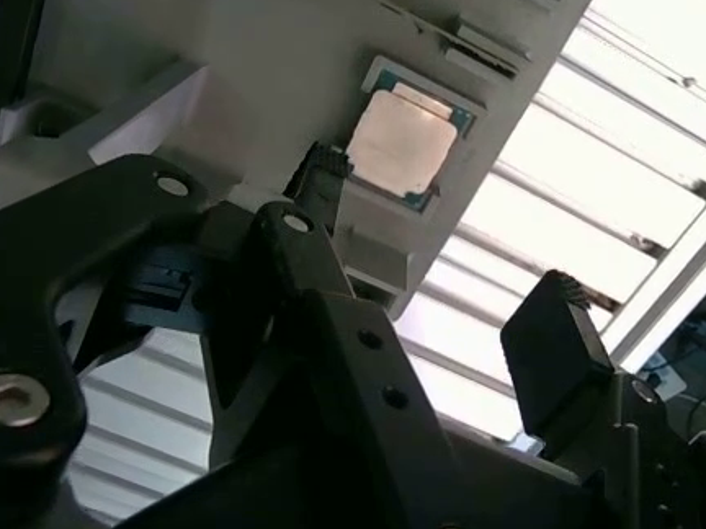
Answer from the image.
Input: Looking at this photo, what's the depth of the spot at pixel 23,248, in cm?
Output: Looks like 8.2 cm.
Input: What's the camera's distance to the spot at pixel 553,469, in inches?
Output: It's about 3.7 in away.
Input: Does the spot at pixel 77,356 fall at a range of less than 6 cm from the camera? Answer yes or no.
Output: no
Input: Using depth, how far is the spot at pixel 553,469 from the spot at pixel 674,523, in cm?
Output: Approximately 1.8 cm.
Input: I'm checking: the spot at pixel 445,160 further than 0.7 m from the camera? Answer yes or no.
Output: no
